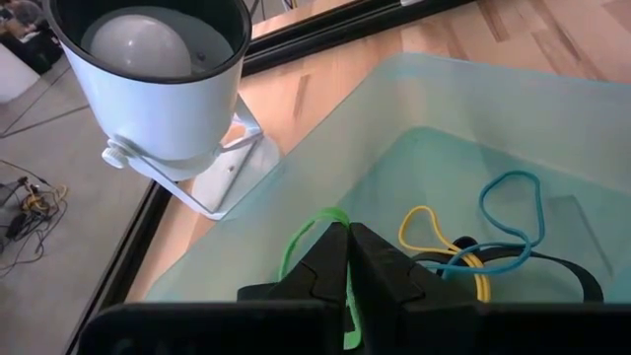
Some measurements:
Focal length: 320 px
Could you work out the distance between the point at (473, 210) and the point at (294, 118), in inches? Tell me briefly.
approx 8.4 inches

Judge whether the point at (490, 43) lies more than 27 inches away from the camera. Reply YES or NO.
NO

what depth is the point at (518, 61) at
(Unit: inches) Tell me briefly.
11.1 inches or so.

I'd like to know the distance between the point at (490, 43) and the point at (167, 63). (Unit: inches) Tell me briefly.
They're about 11.5 inches apart.

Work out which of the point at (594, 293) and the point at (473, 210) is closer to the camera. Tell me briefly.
That would be the point at (594, 293).

